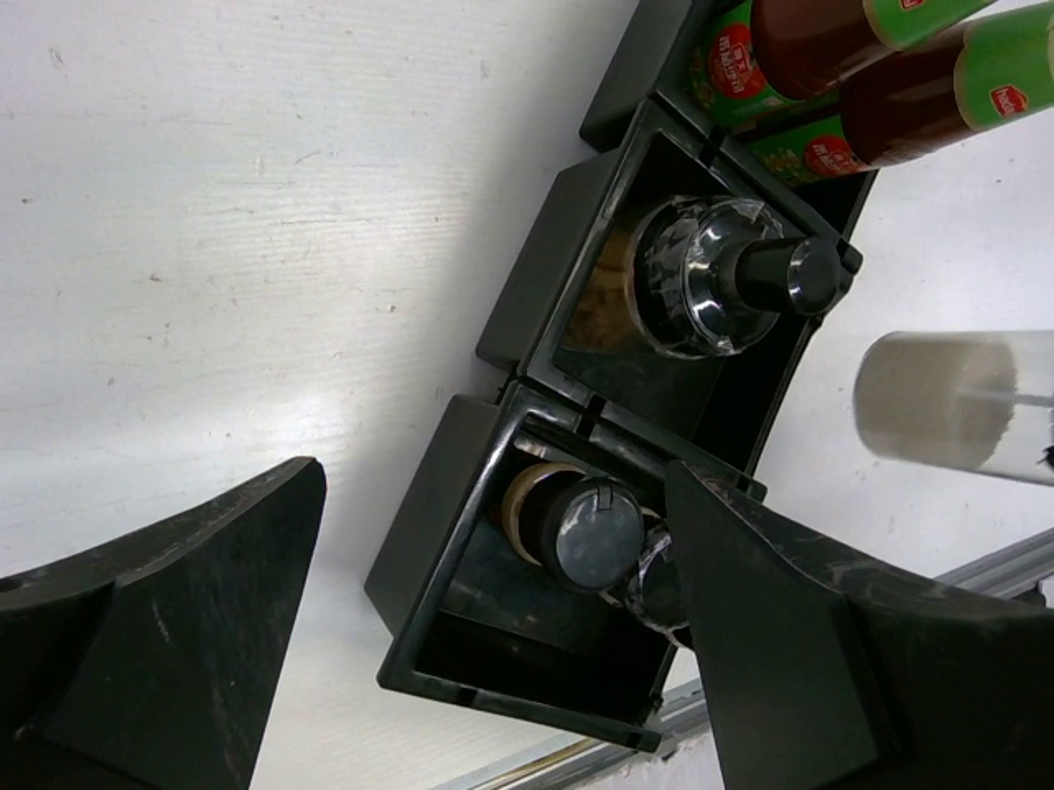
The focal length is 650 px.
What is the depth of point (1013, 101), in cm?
23.8
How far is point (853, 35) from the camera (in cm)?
23.0
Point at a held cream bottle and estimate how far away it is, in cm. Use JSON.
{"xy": [947, 395], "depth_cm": 27.4}
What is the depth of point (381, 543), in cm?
30.2
